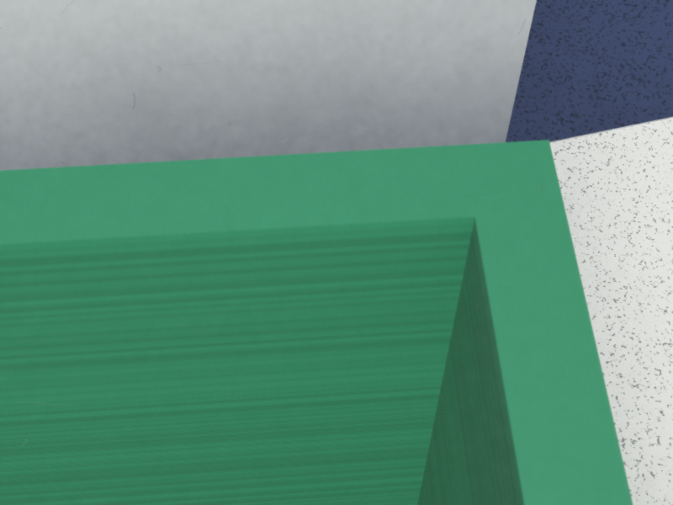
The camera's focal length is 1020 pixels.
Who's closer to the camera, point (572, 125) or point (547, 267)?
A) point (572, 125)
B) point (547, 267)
B

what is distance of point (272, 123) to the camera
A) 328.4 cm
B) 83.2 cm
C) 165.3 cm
B

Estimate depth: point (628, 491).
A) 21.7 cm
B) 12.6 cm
B

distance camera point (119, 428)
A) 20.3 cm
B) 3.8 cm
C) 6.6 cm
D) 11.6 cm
A

